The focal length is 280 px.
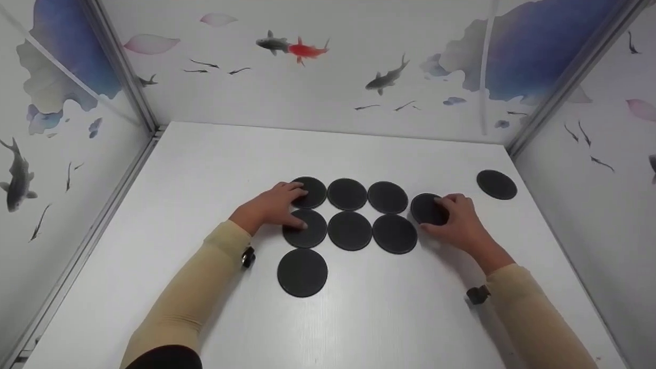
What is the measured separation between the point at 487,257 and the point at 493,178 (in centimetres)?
37.6

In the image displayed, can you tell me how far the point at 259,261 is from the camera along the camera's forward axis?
62.8 cm

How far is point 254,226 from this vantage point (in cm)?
57.6

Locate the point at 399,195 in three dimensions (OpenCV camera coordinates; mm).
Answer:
(196, 32, 785)

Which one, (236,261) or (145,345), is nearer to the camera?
(145,345)

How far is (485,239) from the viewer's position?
591 millimetres

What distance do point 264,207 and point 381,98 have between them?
494 mm

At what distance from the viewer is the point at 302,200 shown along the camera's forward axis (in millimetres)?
745

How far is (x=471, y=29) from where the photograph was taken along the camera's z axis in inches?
27.73

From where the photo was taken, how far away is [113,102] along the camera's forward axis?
2.465ft

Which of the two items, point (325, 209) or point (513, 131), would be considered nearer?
point (325, 209)

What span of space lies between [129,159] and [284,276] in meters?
0.61

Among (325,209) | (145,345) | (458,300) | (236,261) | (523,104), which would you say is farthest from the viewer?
(523,104)

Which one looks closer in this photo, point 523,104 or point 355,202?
point 355,202

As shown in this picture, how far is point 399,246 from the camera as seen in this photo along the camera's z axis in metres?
0.68

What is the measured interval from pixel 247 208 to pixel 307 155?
28.45 inches

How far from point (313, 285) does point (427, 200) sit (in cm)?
35.4

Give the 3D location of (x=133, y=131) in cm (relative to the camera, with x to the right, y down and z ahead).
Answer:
(-59.7, -16.1, 84.7)

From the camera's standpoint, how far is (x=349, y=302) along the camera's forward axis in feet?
1.91

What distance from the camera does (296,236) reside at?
26.38 inches

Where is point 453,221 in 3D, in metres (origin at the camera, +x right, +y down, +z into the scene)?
(0.276, 0.081, 0.628)

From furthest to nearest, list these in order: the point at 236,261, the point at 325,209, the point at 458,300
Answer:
the point at 325,209 > the point at 458,300 > the point at 236,261

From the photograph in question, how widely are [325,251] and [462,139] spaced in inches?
24.95
